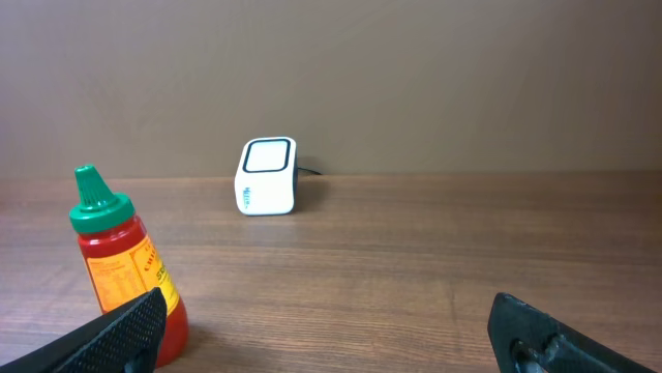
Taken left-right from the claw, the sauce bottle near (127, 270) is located 16 centimeters to the left.
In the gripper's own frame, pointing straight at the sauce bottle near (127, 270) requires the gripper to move down.
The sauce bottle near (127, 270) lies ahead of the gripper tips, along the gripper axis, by 14 centimeters.
